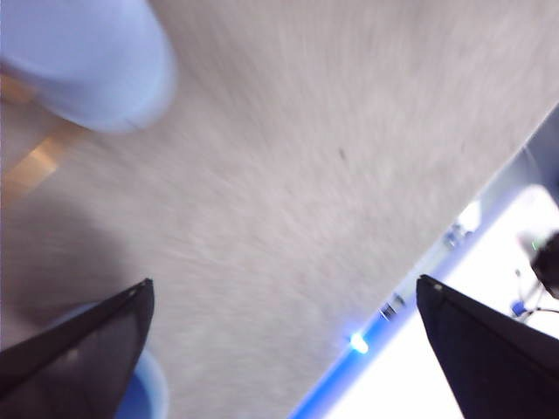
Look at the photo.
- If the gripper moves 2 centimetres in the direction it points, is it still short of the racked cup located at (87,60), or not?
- Yep.
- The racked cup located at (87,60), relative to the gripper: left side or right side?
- Pretty sure it's left.
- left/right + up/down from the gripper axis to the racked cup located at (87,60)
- It's 7.1 centimetres left and 7.2 centimetres up in the gripper's frame.
